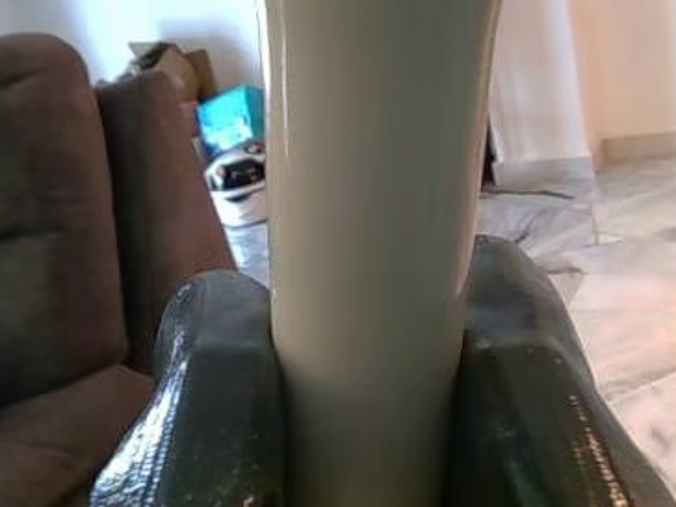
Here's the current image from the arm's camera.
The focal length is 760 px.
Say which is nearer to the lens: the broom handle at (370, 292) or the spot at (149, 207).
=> the broom handle at (370, 292)
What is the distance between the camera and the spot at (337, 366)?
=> roughly 74mm
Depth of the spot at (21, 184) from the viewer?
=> roughly 794mm
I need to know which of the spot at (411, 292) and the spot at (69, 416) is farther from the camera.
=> the spot at (69, 416)
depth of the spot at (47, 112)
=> roughly 801mm
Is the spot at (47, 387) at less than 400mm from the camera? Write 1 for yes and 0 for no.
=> 0
